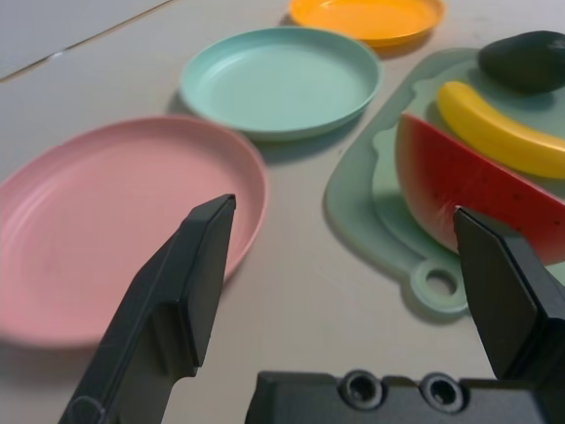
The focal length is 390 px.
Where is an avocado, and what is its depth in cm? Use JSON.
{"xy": [532, 63], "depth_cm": 35.9}
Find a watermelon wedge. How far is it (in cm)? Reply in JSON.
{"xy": [443, 175], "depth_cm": 23.9}
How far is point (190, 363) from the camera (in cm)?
9.0
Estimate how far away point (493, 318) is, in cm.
9.7
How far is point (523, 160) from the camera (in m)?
0.298
